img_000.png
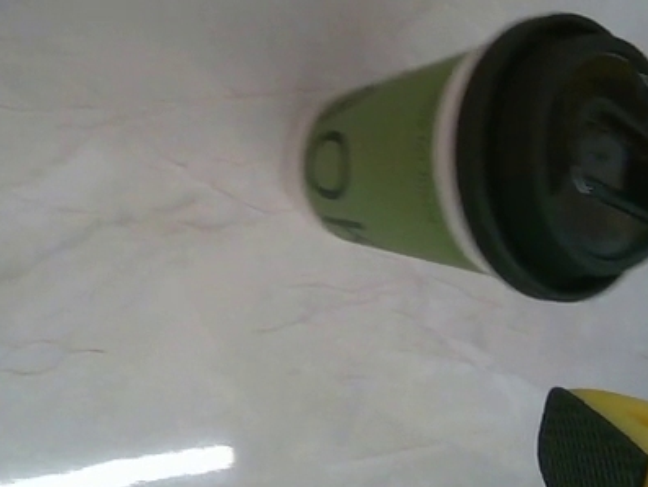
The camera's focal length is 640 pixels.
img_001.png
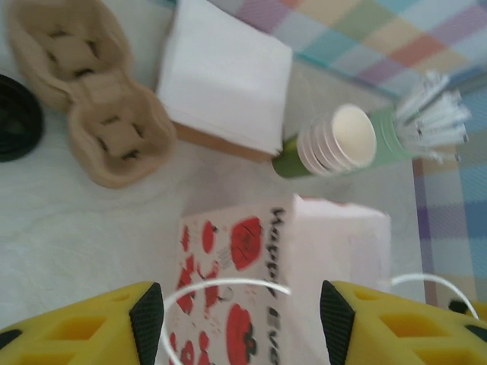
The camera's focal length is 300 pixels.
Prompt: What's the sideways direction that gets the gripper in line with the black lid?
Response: Left

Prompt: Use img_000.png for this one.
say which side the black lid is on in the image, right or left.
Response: Right

